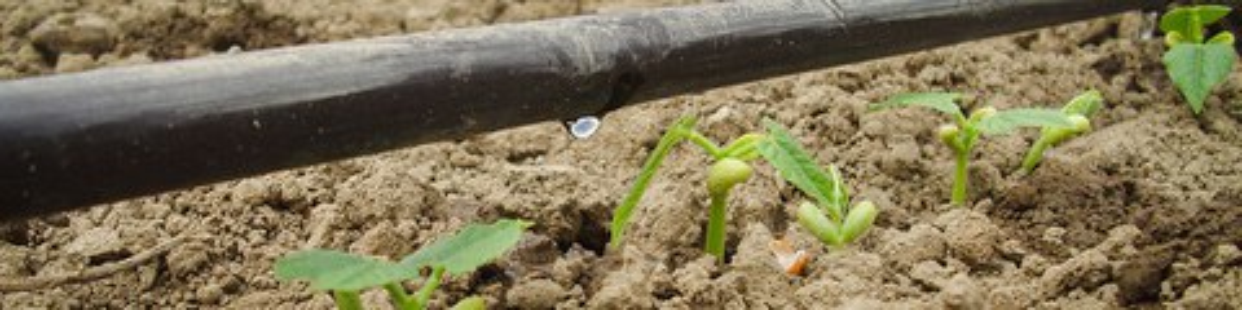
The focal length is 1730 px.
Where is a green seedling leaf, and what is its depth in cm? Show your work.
Position in the image: (340, 269)
Edges: (278, 267), (417, 275)
Apparent span = √((417 - 278)² + (275 - 267)²) = 139 px
Real span ≈ 3.0 cm
Distance from the camera = focal length · real span / apparent span = 1730 · 3.0 / 139 = 37.3 cm
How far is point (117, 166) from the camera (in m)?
0.359
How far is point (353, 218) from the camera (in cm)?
45.7
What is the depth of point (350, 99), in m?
0.382
